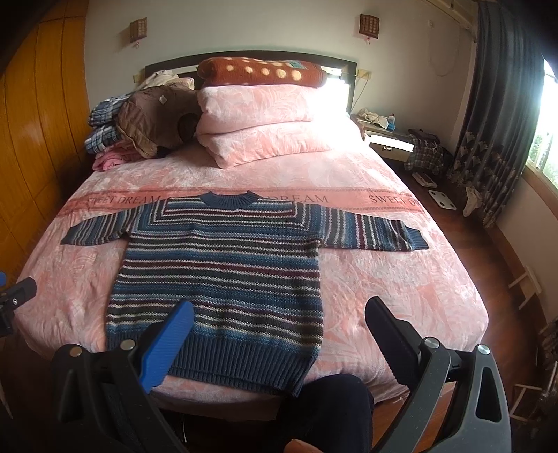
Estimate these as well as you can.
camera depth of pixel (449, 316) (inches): 16.8
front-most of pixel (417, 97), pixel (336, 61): pixel (336, 61)
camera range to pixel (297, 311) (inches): 17.3
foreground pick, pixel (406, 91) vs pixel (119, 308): pixel (119, 308)
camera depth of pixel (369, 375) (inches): 13.7
